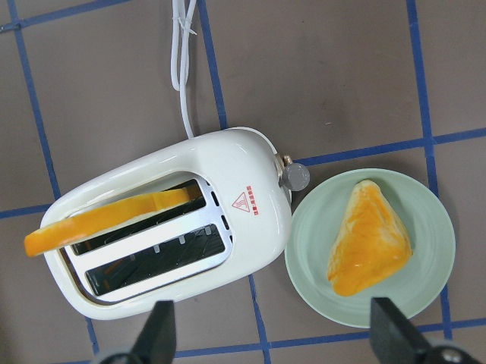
the grey knob at pixel (296, 176), width -> It measures about 24 millimetres.
How much distance separates the camera from the small red triangle? -> Depth: 288 millimetres.
Give me the direct distance from the toaster at pixel (193, 248) to the small red triangle at pixel (240, 202). -> approx 85 millimetres
